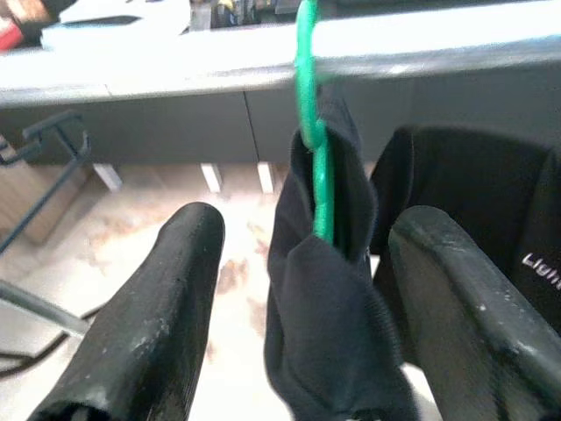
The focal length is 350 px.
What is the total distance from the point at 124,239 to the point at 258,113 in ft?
2.026

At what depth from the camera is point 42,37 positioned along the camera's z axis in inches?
31.03

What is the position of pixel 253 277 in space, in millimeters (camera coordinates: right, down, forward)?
(-70, 186, 965)

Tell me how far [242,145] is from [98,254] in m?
0.588

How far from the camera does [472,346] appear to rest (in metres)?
0.061

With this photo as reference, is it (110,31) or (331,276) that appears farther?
(110,31)

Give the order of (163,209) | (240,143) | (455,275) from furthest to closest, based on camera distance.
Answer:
(163,209), (240,143), (455,275)

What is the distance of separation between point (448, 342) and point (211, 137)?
88.8 centimetres

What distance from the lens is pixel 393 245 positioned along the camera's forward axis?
9.4cm

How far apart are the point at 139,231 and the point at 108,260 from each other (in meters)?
0.130

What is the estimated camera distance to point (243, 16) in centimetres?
73.5

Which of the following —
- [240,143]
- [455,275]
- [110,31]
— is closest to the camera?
[455,275]

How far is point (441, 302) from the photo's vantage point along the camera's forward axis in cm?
7.2

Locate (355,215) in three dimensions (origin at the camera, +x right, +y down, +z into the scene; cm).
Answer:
(2.3, 0.1, 10.3)

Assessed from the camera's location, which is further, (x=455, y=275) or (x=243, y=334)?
(x=243, y=334)

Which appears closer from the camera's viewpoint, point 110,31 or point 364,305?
point 364,305

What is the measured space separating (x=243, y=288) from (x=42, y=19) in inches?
34.07

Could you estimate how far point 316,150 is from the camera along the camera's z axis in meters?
0.100

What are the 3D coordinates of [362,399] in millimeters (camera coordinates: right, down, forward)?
(20, 46, 84)

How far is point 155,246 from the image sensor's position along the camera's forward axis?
7.7cm

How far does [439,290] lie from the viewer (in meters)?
0.072

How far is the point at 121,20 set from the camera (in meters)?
0.740

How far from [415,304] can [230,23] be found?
78.6cm
